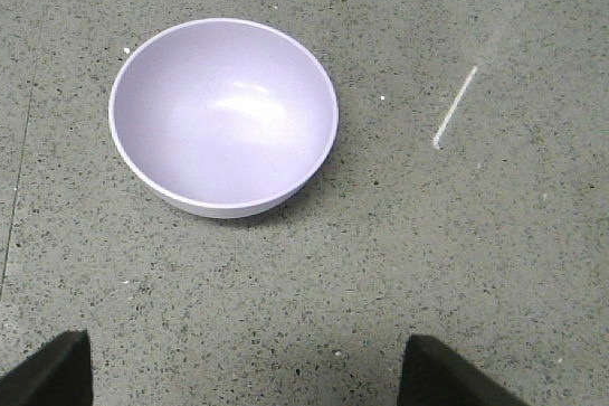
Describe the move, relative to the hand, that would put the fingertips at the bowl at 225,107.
left: 0.6 inches, then up: 0.6 inches, then forward: 11.1 inches
